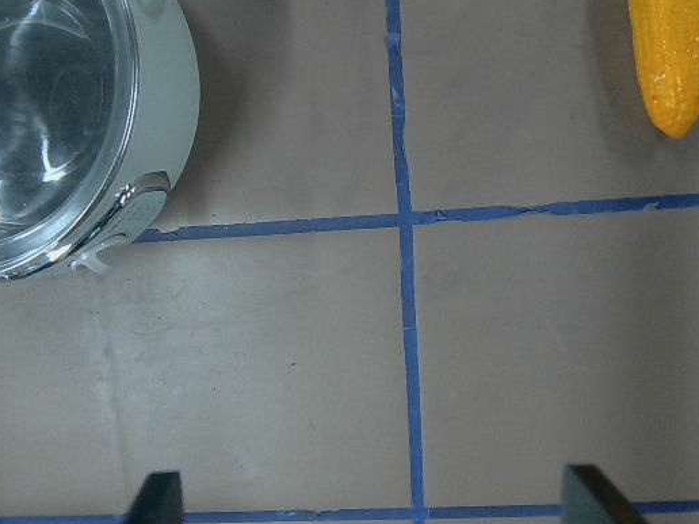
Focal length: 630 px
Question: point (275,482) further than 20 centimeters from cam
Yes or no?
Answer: Yes.

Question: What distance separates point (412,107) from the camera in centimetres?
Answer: It's 45.5 centimeters away.

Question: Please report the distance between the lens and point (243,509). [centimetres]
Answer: 51.4 centimeters or so.

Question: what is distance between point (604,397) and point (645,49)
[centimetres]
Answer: Around 25.3 centimeters.

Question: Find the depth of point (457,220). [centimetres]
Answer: Roughly 46.7 centimeters.

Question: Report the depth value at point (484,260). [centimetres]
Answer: Roughly 47.1 centimeters from the viewpoint.

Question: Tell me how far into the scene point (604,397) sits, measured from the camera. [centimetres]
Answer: Maybe 48.4 centimeters.

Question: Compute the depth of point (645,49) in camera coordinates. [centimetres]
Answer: Depth: 41.9 centimeters.

